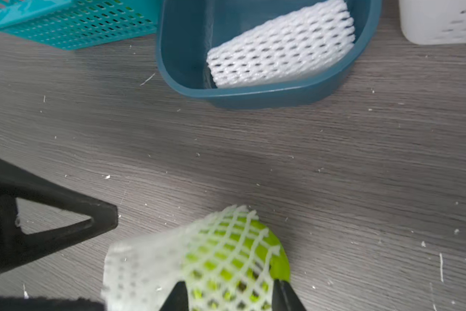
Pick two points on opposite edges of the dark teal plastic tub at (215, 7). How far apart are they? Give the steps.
Actual span ~ 16.0 cm
Opposite edges: (160, 19), (378, 19)
Apparent span = 378 - 160 = 218 px
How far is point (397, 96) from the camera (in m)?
0.19
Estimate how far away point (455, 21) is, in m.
0.14
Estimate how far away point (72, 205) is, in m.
0.14
